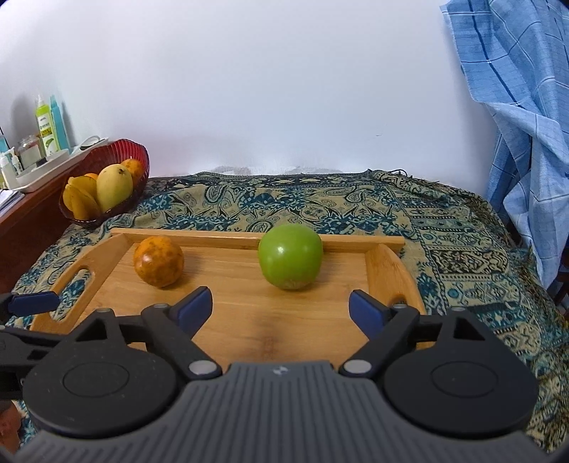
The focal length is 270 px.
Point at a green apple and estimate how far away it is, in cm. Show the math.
Location: (291, 251)
Opposite edges: (290, 223), (290, 289)
Apparent size = 289 − 223 = 66 px
Physical size ≈ 5.8 cm
Depth = focal length × physical size / apparent size = 270 × 5.8 / 66 = 23.7 cm
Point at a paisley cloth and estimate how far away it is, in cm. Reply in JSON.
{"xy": [461, 256], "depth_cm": 27.0}
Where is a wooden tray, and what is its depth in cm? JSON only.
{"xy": [258, 322], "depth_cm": 21.6}
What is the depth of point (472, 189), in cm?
53.2
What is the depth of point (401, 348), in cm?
7.0
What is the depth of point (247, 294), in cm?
24.3
